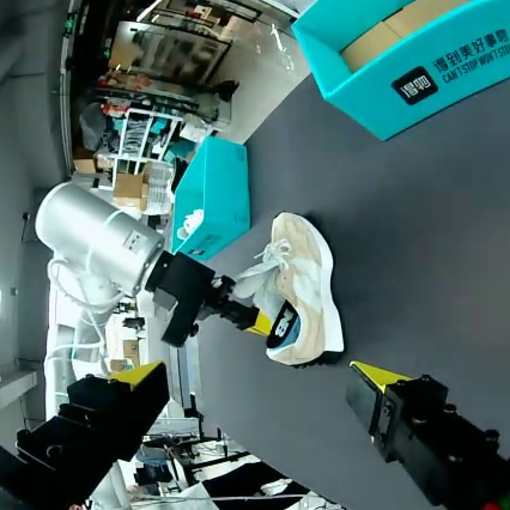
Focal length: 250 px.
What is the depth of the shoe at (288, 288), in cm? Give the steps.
Physical size ~ 15.8 cm
Endpoints: (237, 296), (329, 283)
Size in pixels = sqrt((329 - 237)**2 + (296 - 283)**2) = 93 px
Distance from the camera = focal length * physical size / size in pixels = 250 * 15.8 / 93 = 42.5 cm
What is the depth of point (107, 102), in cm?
225.6
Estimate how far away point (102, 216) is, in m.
0.270
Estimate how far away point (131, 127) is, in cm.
283.6
